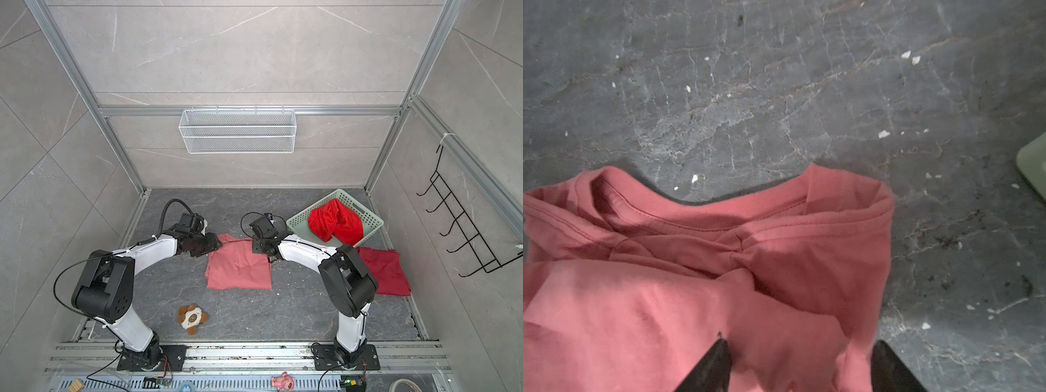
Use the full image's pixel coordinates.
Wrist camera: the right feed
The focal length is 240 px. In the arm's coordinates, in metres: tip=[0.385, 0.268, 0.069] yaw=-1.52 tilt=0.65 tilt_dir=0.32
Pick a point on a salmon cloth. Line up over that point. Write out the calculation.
Salmon cloth: pixel (640, 314)
Going straight down, the gripper lands at: (818, 313)
Gap right in the picture ~ -0.080 m
Gap up in the picture ~ 0.008 m
Picture right, in the arm's axes = (cos(yaw), sin(yaw)) = (cos(-1.52), sin(-1.52)) = (0.051, -0.999)
Picture up, in the arm's axes = (-sin(yaw), cos(yaw)) = (0.999, 0.051)
Move = gap right * picture right + gap up * picture up = -0.080 * (0.051, -0.999) + 0.008 * (0.999, 0.051) = (0.004, 0.080) m
Goal = tip + move = (0.385, 0.268) + (0.004, 0.080) = (0.389, 0.348) m
Length of the move = sqrt(0.004**2 + 0.080**2) = 0.080 m
Lined up before the move (within 0.02 m)? 0.080 >= 0.02, so no
